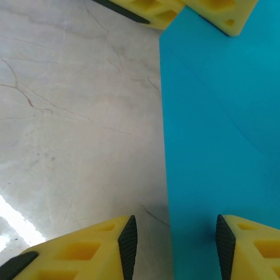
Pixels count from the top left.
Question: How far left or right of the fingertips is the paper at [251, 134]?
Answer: The side-to-side move that centers the gripper on the paper at [251, 134] is 1.4 in to the right.

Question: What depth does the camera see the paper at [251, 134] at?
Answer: The distance from the camera to the paper at [251, 134] is 4.2 in.

